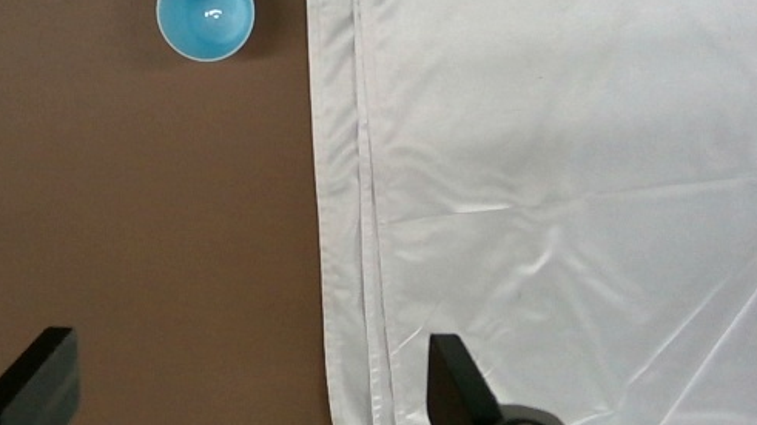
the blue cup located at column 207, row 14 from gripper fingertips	42cm.
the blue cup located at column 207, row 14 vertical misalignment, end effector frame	Up 14cm.
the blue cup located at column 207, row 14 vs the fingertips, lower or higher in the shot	Higher.
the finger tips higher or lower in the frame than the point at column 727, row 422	Higher.
